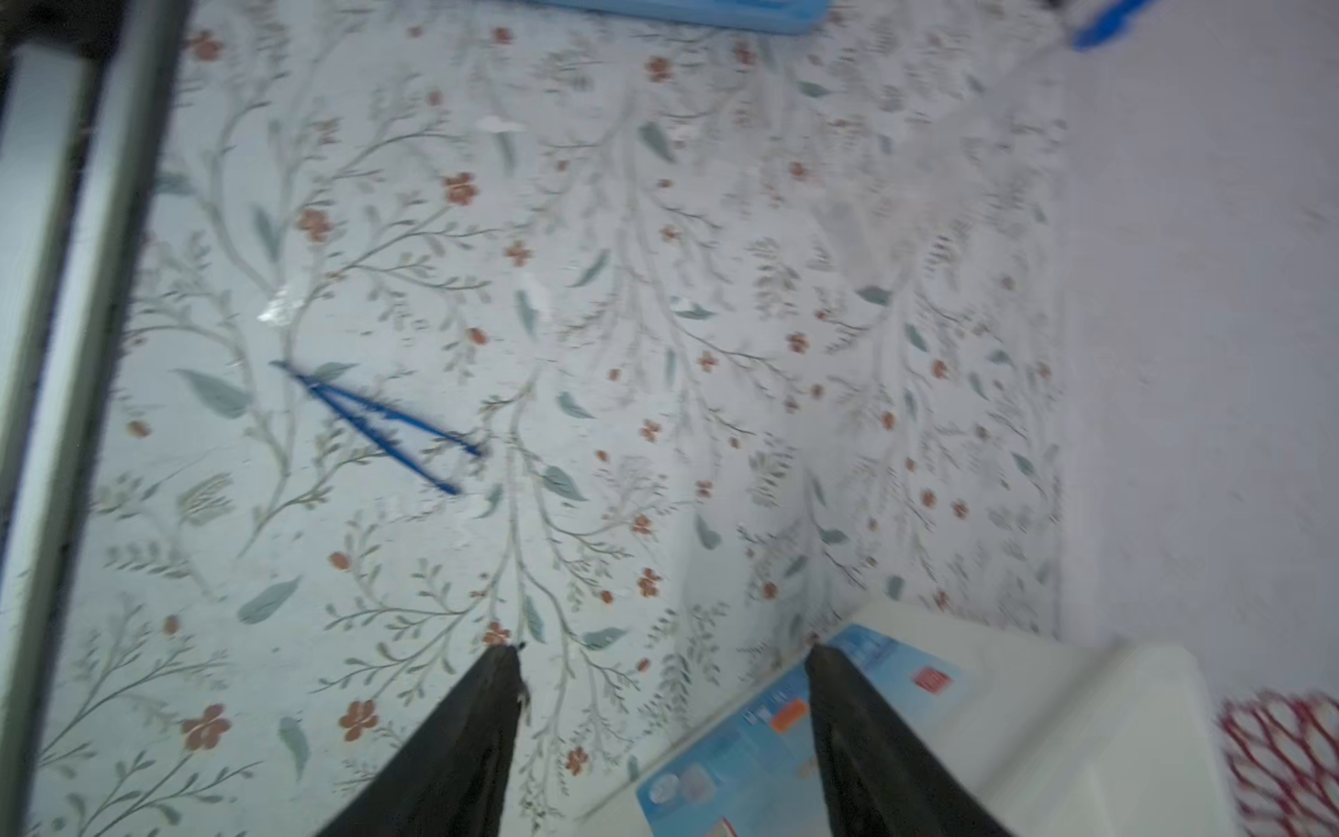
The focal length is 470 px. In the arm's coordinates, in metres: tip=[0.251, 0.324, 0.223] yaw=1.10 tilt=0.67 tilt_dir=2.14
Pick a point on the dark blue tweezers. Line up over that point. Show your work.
Dark blue tweezers: pixel (318, 388)
Going straight down, the gripper lands at: (534, 528)
Gap right in the picture ~ -0.111 m
Gap up in the picture ~ 0.073 m
Picture right, in the arm's axes = (cos(yaw), sin(yaw)) = (cos(1.10), sin(1.10)) = (0.454, 0.891)
Picture up, in the arm's axes = (-sin(yaw), cos(yaw)) = (-0.891, 0.454)
Move = gap right * picture right + gap up * picture up = -0.111 * (0.454, 0.891) + 0.073 * (-0.891, 0.454) = (-0.115, -0.066) m
New position = tip + move = (0.251, 0.324) + (-0.115, -0.066) = (0.136, 0.258) m
Length of the move = sqrt((-0.115)**2 + (-0.066)**2) = 0.133 m
Already lined up (within 0.02 m)? 0.133 >= 0.02, so no
